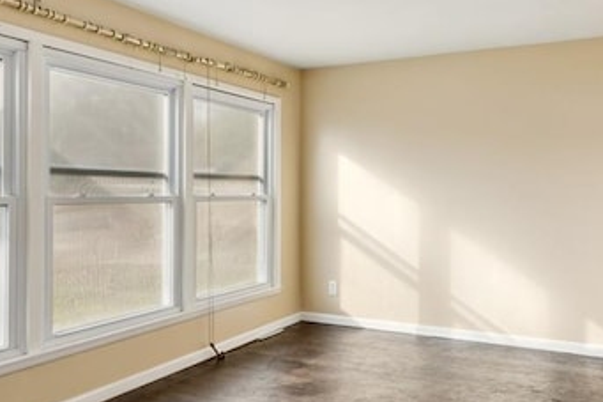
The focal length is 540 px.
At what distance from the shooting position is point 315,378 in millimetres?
3862

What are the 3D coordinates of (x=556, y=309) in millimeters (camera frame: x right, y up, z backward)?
(2072, -882, -4147)

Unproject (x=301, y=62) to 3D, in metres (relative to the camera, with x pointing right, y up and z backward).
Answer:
(0.02, 1.31, -5.20)

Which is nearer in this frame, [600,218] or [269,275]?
[600,218]

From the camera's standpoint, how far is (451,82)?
15.3ft

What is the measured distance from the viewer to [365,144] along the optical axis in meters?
5.15

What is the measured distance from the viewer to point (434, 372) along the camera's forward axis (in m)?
3.84

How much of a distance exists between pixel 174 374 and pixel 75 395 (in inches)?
29.3

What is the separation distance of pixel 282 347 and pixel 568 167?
2789 mm

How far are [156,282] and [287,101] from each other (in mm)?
2129

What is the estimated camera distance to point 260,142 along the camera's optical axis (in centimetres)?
520

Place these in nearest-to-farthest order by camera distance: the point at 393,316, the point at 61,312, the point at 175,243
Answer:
the point at 61,312, the point at 175,243, the point at 393,316

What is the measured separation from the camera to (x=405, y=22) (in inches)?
150

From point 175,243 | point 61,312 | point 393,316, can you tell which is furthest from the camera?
point 393,316

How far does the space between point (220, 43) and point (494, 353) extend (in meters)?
3.35

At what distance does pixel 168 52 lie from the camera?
404 cm

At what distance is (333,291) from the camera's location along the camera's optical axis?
5.37 m

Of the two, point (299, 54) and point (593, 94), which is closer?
point (593, 94)

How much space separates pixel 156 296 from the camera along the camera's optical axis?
13.7ft

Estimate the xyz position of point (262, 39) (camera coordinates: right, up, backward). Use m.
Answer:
(-0.29, 1.29, -4.45)

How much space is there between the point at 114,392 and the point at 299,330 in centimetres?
188

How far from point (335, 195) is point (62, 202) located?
99.6 inches

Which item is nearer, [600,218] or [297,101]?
[600,218]
